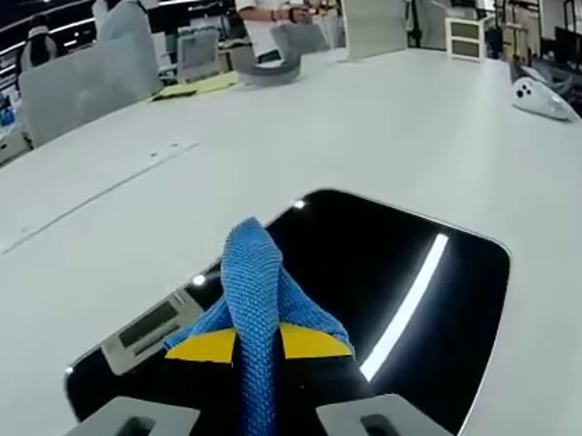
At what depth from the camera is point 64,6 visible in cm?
310.5

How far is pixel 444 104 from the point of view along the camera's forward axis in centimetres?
43.1

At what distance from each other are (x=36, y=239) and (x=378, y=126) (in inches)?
16.67

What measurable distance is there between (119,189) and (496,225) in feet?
1.200

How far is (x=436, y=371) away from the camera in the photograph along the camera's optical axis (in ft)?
0.351

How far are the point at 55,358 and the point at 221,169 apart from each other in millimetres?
234

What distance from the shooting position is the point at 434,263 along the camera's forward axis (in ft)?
0.519

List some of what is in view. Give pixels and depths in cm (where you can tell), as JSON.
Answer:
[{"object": "white desk", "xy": [204, 165], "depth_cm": 31.3}, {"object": "blue cloth", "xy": [257, 319], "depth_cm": 10.8}, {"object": "mirror", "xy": [399, 277]}]

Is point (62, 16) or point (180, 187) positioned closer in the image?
point (180, 187)

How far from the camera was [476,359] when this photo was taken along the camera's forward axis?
4.17 inches

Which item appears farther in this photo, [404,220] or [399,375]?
[404,220]

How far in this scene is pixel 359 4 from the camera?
896 millimetres

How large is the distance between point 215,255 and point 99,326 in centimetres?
9.1

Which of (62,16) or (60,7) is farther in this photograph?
(62,16)

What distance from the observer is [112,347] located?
0.125 meters

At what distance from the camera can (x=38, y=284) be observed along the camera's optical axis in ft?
0.556

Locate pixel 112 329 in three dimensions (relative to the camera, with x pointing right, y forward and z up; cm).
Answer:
(-10.2, 14.1, -6.8)

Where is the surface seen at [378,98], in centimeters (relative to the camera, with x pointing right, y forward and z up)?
(16.1, 47.6, 20.6)
